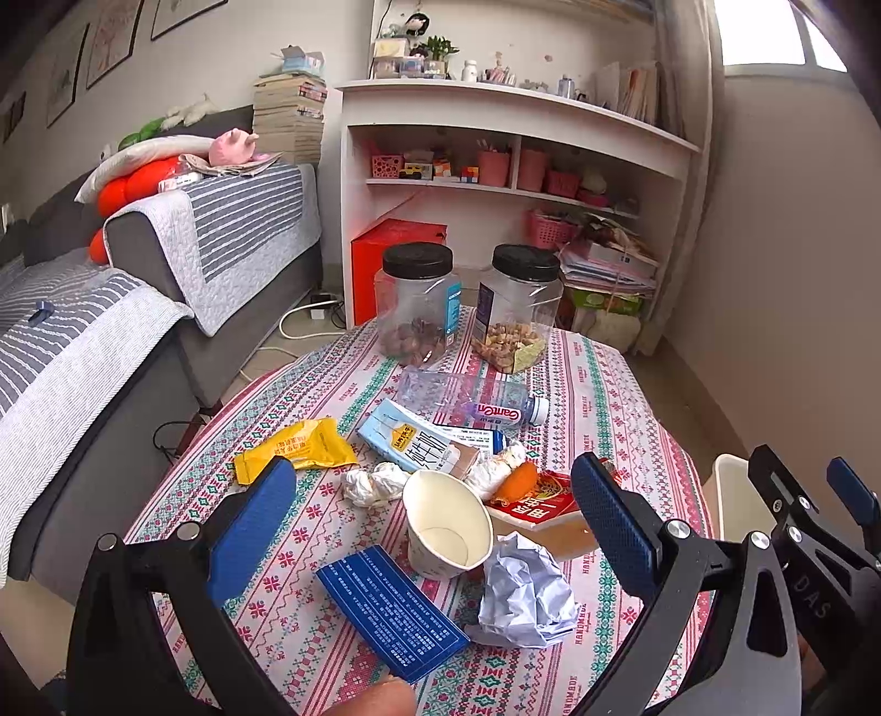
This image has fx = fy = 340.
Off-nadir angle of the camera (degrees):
55°
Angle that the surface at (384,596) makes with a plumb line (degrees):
87°
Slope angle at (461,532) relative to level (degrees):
11°
